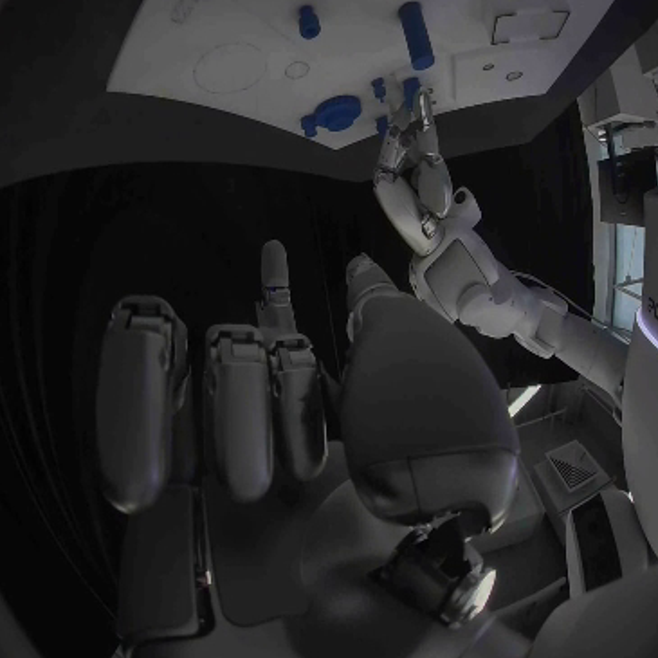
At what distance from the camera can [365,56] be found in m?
0.166

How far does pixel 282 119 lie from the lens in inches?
10.13

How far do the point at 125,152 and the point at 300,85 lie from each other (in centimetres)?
21.5

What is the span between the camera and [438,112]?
0.304 meters

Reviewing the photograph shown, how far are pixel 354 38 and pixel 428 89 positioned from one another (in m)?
0.146

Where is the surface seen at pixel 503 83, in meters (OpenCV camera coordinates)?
(0.232, -0.251, 0.198)

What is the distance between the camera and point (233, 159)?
340mm

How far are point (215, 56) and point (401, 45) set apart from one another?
0.164 meters

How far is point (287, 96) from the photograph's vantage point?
0.687 feet

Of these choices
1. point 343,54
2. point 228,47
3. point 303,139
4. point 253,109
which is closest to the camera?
point 228,47

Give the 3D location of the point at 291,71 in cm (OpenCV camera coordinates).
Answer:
(-3.5, -19.0, 17.0)

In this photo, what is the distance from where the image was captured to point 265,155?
0.369 m

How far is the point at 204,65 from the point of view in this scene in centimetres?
12.8

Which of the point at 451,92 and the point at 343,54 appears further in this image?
the point at 451,92

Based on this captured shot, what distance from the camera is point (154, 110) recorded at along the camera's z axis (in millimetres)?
155

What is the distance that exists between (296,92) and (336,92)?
0.049 m

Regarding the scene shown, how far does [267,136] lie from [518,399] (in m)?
1.801

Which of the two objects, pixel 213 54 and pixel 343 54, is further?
pixel 343 54

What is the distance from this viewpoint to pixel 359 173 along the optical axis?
67.5 centimetres

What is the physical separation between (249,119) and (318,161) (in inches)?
10.34

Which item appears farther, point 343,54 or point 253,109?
point 253,109

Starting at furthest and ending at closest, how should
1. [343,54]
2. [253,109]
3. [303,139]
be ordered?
[303,139], [253,109], [343,54]

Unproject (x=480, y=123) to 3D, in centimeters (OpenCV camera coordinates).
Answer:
(31.0, -32.6, 35.9)
